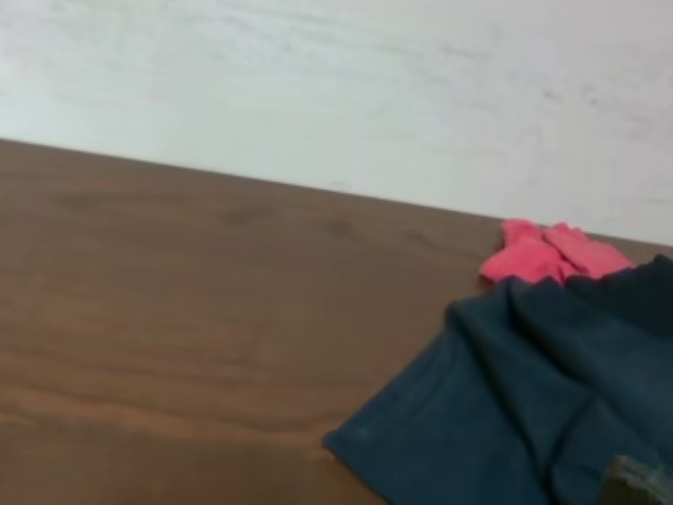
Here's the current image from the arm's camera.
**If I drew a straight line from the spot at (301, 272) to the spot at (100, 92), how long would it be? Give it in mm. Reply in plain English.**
Around 259 mm, point to point.

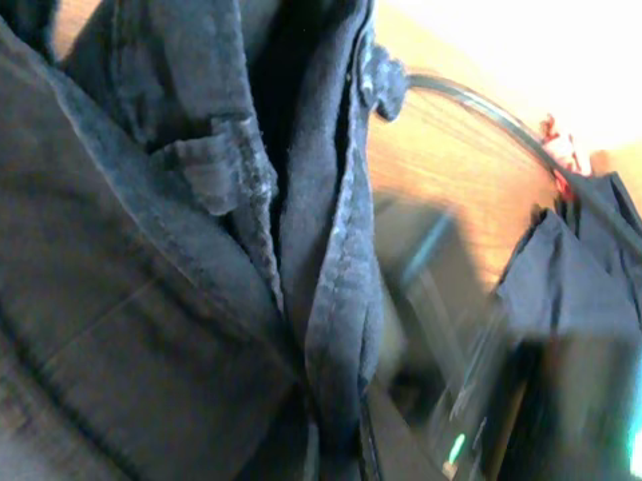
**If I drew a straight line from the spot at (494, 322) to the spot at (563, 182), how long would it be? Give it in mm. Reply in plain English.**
Around 679 mm, point to point.

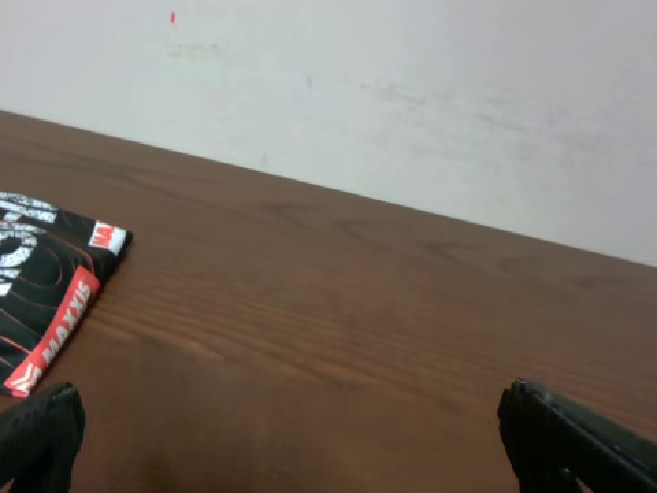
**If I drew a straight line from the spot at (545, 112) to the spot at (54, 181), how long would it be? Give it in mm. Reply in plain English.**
Around 582 mm, point to point.

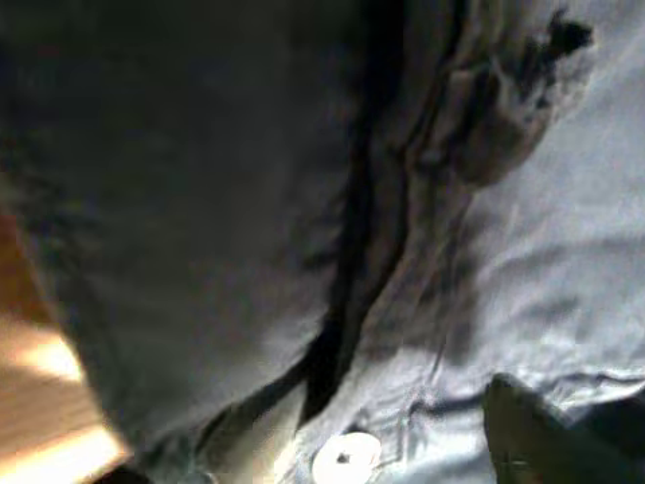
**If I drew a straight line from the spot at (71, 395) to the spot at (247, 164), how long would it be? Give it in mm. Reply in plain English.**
Around 50 mm, point to point.

